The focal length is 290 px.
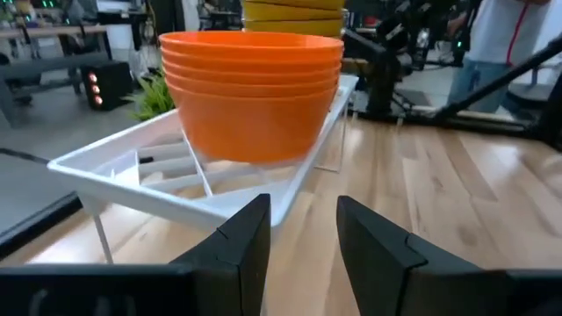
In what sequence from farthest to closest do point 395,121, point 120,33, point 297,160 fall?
point 120,33 > point 395,121 > point 297,160

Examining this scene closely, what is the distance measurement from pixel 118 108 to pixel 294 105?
125.08 inches

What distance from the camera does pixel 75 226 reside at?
12.91 inches

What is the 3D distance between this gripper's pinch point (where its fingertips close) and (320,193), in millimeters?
292

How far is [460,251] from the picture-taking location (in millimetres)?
308

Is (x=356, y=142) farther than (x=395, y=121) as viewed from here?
No

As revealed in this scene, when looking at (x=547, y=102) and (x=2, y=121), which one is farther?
(x=2, y=121)

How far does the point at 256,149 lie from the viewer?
0.174 m

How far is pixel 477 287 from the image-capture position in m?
0.042

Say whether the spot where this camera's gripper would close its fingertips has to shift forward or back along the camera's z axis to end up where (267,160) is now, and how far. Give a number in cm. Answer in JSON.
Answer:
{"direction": "forward", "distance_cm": 7.0}

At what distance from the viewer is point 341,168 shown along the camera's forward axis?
459 mm

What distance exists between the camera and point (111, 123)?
250.2cm

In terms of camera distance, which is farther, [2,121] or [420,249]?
[2,121]

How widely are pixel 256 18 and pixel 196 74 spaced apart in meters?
0.174

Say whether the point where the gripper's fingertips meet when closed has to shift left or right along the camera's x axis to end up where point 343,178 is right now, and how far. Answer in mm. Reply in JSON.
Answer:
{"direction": "right", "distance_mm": 82}

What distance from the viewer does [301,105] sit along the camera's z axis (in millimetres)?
165

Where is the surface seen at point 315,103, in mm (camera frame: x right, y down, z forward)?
(19, -34, 170)

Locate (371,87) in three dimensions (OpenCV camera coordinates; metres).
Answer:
(0.216, -0.177, 0.689)

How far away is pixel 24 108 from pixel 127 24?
1.377 metres

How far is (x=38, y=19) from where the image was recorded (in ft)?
8.064

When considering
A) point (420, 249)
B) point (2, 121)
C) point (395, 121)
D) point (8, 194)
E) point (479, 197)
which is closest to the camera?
point (420, 249)

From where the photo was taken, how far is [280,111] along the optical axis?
6.37 inches

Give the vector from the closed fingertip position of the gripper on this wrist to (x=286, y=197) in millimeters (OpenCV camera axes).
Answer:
(-8, 0, 37)

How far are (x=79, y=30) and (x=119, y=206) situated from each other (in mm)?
3065

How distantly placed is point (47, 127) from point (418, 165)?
2.968 meters

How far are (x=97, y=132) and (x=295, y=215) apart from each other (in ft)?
8.254

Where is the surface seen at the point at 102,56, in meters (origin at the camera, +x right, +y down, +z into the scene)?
(-1.912, -1.095, 2.973)
